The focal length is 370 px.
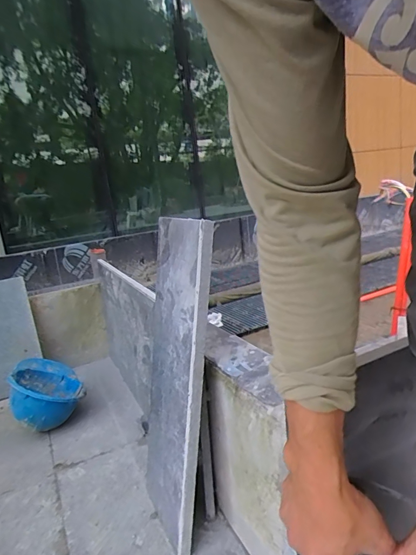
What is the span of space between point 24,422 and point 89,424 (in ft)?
0.58

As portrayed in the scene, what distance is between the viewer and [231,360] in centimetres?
63.9

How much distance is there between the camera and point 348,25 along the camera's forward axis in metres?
0.20

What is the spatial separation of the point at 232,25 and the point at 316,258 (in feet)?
0.58

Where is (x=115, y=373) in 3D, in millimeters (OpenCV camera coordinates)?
(-348, 363, 1392)

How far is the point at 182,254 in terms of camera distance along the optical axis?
0.62 metres

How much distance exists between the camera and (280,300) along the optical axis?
323mm

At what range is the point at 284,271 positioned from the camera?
31.8 cm

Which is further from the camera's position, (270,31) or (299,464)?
(299,464)

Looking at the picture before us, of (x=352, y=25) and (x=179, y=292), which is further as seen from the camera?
(x=179, y=292)

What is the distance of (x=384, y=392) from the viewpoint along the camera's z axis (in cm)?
47.7

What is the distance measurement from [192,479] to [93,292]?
1.02 metres

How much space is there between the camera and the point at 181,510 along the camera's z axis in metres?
0.64

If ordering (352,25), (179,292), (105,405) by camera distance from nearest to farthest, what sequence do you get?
(352,25), (179,292), (105,405)

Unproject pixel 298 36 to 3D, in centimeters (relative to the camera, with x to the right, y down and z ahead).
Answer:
(5.4, -14.5, 22.7)

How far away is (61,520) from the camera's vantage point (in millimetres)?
767

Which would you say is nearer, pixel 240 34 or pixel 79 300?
pixel 240 34

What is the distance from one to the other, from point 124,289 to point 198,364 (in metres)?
0.56

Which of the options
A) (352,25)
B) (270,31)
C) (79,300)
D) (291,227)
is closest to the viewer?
(352,25)

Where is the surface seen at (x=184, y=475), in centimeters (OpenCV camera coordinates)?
(-4.0, 33.1, 62.1)

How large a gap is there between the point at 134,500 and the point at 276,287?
0.70 meters

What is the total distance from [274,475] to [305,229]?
371mm

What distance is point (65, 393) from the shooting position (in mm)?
1203
